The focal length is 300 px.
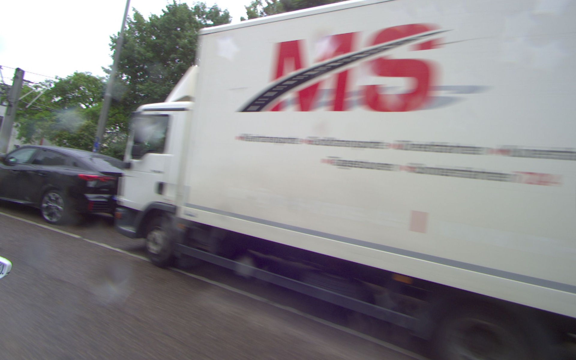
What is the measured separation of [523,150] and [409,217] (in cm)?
95

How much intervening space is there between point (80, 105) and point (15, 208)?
2840 centimetres

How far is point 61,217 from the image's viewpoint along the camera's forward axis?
6.08 m

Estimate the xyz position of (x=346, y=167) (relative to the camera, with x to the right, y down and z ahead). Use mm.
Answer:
(563, -199, 2930)

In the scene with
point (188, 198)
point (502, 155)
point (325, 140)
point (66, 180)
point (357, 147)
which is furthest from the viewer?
point (66, 180)

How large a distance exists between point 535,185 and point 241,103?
298 centimetres

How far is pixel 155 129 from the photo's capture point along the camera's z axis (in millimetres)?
4415

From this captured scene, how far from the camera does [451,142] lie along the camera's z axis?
2.52 meters

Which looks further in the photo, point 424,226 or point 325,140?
point 325,140

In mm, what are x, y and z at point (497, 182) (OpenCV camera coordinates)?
(1638, -39, 2330)

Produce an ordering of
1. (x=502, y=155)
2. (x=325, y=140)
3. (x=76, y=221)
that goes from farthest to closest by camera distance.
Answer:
(x=76, y=221), (x=325, y=140), (x=502, y=155)

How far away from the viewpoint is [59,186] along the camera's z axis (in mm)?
6047

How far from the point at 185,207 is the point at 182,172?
25.7 inches

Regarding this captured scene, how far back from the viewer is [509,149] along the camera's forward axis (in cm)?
228

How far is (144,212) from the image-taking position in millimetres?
4621

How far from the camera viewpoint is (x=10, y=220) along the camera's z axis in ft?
20.1

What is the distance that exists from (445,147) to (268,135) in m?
1.83

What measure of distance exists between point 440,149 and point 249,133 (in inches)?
81.9

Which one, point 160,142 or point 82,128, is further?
point 82,128

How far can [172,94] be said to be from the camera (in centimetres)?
492

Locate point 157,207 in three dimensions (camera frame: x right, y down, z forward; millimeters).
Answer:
(-1969, 275, 4424)

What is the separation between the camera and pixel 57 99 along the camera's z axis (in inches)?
1242

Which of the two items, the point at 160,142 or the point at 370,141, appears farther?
the point at 160,142
